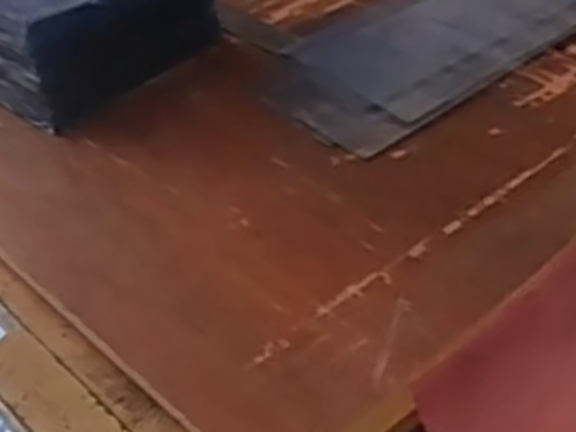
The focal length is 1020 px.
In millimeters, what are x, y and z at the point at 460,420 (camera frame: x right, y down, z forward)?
(79, 94, 473)

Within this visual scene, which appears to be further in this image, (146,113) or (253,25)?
(253,25)

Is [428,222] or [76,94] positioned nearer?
[428,222]

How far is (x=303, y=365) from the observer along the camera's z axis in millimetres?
503

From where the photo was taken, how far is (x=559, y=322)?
516 millimetres

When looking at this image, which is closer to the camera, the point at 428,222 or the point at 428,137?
the point at 428,222

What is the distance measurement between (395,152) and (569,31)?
0.599 ft

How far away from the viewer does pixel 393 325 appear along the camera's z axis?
0.52 metres

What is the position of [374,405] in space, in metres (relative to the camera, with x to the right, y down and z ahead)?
(0.040, 0.088, 0.478)

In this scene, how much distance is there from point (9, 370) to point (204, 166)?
17.9 centimetres

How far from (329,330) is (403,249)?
0.246 ft

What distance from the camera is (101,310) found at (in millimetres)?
551

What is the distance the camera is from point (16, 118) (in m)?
0.69

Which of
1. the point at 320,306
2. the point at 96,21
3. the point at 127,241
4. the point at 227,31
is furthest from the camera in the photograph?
the point at 227,31

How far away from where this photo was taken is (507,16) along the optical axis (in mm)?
735

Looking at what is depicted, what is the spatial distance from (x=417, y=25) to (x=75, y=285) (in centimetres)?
33.1

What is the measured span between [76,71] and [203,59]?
0.10 metres

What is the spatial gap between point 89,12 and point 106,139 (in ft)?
0.28

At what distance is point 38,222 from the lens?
0.61m

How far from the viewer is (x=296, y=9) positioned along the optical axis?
0.79 meters

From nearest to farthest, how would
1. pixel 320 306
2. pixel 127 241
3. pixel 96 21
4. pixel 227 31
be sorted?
1. pixel 320 306
2. pixel 127 241
3. pixel 96 21
4. pixel 227 31

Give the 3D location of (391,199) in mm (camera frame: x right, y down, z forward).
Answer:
(60, -10, 597)

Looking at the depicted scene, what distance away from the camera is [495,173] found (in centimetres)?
60.8
